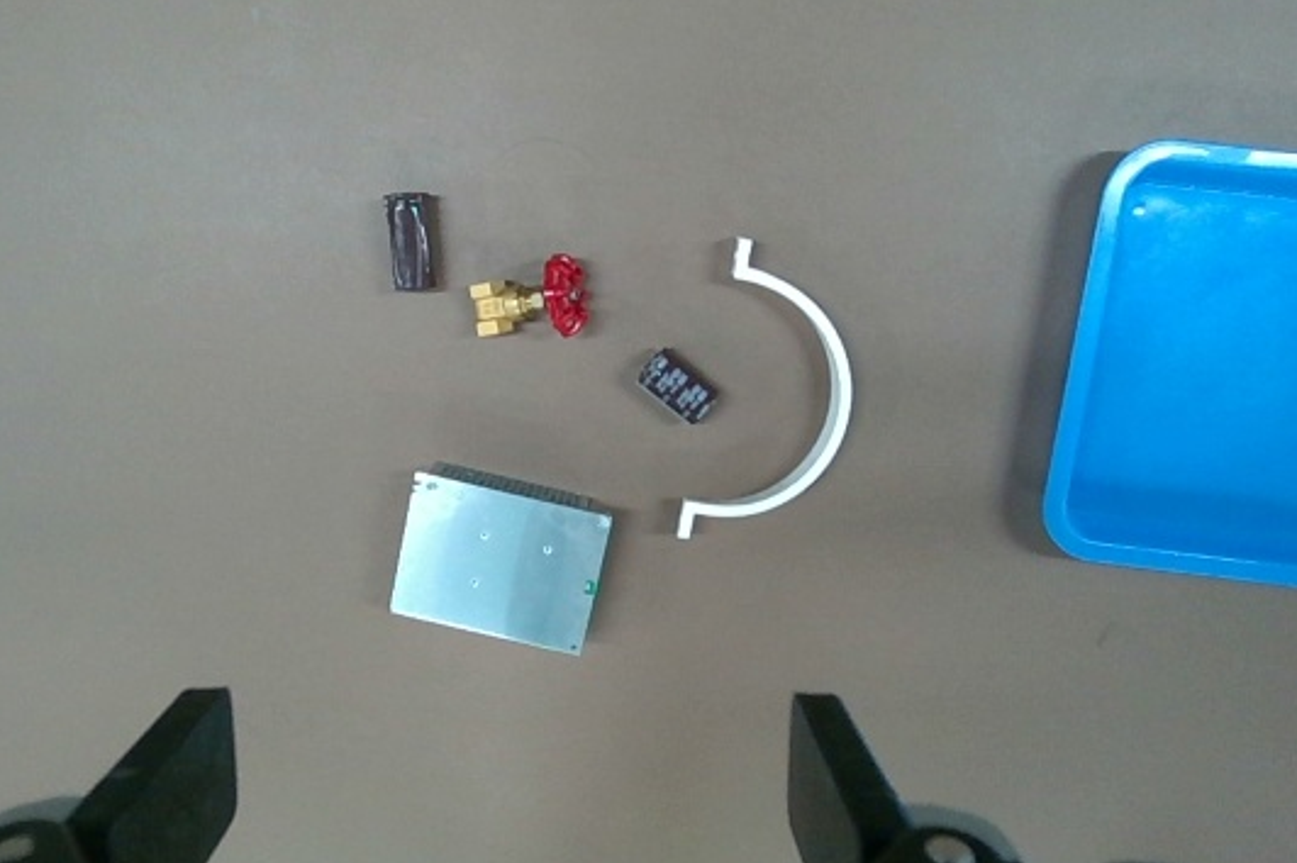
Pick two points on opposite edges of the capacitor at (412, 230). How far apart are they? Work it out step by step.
Real span: about 6.2 cm
Endpoints: (410, 194), (417, 292)
Span in the image = sqrt((417 - 410)^2 + (292 - 194)^2) = 98 px
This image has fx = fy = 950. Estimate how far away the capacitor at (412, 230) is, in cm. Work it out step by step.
Distance from the camera = focal length * real span / span in the image = 950 * 6.2 / 98 = 60.1 cm
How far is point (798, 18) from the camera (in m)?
0.589
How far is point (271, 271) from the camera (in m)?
0.632
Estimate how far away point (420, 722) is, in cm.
67.3
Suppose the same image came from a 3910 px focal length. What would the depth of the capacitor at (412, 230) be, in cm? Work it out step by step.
Distance from the camera = focal length * real span / span in the image = 3910 * 6.2 / 98 = 247.4 cm
